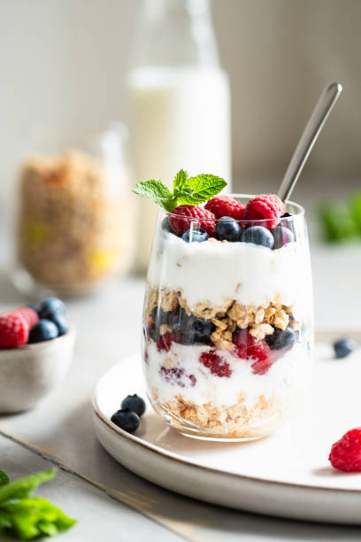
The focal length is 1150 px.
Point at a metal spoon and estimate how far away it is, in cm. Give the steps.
Position in the image: (309, 138)
Edges: (280, 198), (335, 82)
Span in the image = sqrt((335 - 280)**2 + (198 - 82)**2) = 128 px
True span ~ 6.1 cm
Distance from the camera = focal length * true span / span in the image = 1150 * 6.1 / 128 = 54.8 cm
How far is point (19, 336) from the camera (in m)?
0.570
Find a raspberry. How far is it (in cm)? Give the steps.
Position in the image: (190, 216)
Edges: (169, 218), (213, 220)
Span in the image = sqrt((213 - 169)**2 + (220 - 218)**2) = 44 px
True span ~ 2.0 cm
Distance from the camera = focal length * true span / span in the image = 1150 * 2.0 / 44 = 52.3 cm
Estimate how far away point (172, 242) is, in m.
0.516
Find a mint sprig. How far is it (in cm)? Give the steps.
Position in the image: (181, 189)
Edges: (134, 193), (226, 185)
Span in the image = sqrt((226 - 134)**2 + (193 - 185)**2) = 92 px
True span ~ 4.2 cm
Distance from the camera = focal length * true span / span in the image = 1150 * 4.2 / 92 = 52.5 cm
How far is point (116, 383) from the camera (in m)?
0.592
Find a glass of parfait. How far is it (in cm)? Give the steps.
Position in the image: (229, 319)
Edges: (217, 439), (238, 195)
Span in the image = sqrt((238 - 217)**2 + (439 - 195)**2) = 245 px
True span ~ 10.9 cm
Distance from the camera = focal length * true span / span in the image = 1150 * 10.9 / 245 = 51.2 cm
